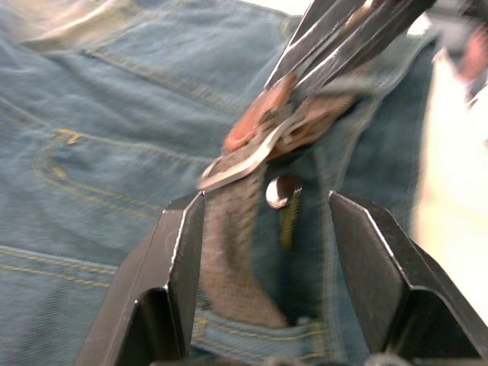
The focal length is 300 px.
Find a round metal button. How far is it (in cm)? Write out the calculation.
Position in the image: (284, 188)
Edges: (268, 204), (296, 177)
Apparent span = √((296 − 268)² + (204 − 177)²) = 39 px
Physical span ≈ 2.1 cm
Depth = focal length × physical span ÷ apparent span = 300 × 2.1 ÷ 39 = 16.2 cm
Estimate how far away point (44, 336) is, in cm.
11.6
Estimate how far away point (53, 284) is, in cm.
12.8
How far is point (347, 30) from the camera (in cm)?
9.9
